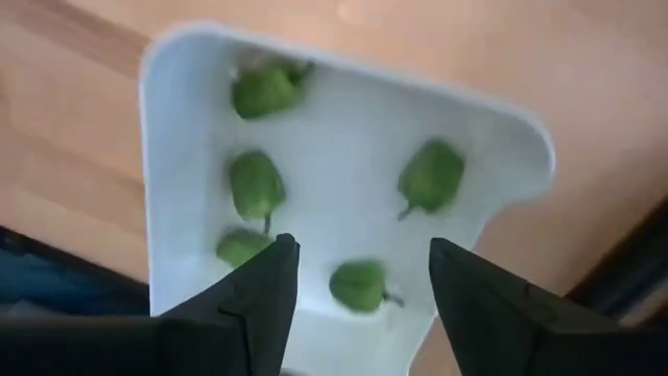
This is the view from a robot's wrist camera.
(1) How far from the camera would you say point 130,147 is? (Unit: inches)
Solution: It's about 8.7 inches away.
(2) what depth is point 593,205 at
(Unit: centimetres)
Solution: Somewhere near 19.5 centimetres.
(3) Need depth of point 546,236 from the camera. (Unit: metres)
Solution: Point 546,236 sits about 0.209 metres away.
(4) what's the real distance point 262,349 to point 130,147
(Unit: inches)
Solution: Around 8.0 inches.
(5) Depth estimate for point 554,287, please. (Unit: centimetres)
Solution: Roughly 22.6 centimetres.
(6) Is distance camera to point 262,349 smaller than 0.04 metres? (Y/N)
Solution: N.
